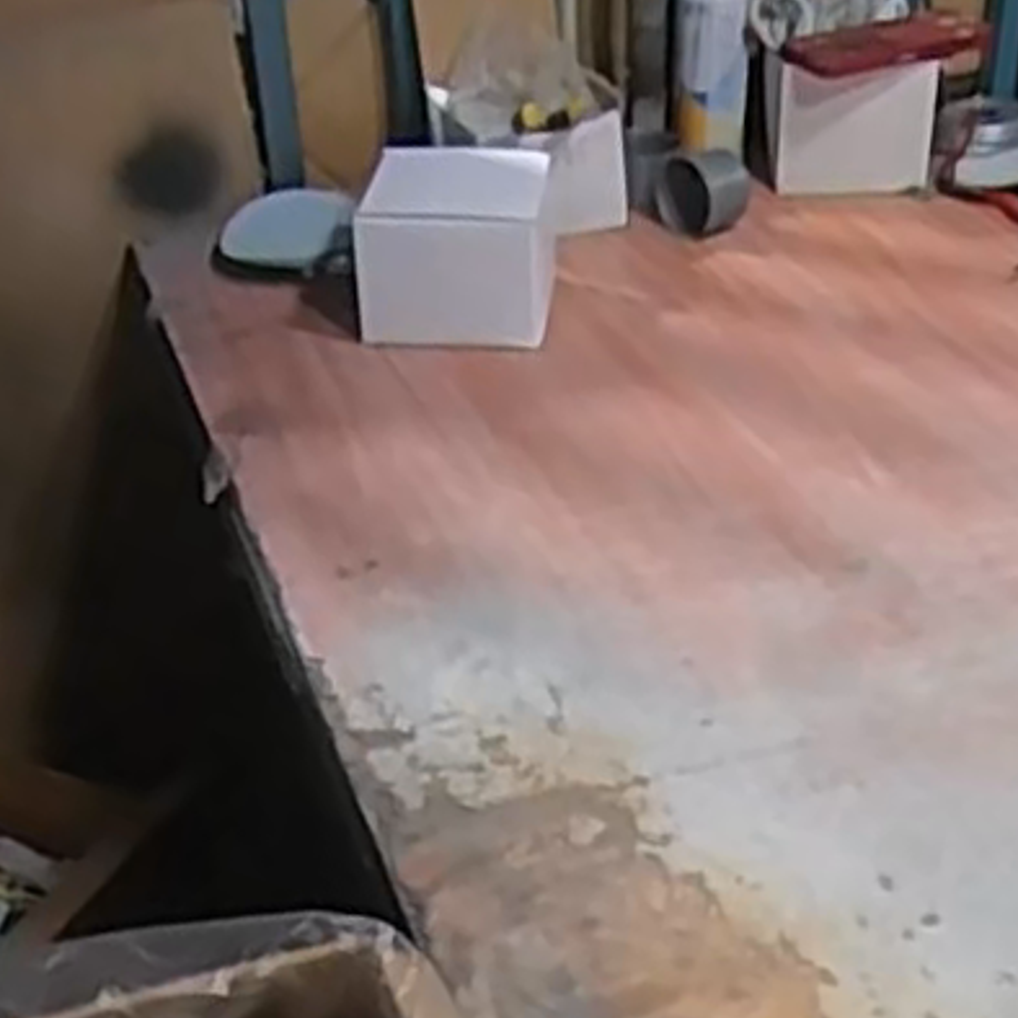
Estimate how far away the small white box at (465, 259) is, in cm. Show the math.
Edge pixels: (352, 247), (555, 247)
Physical size ≈ 14.9 cm
Size in the image = 555 − 352 = 203 px
Focal length ≈ 1640 px
Depth = focal length × physical size / size in the image = 1640 × 14.9 / 203 = 120.4 cm
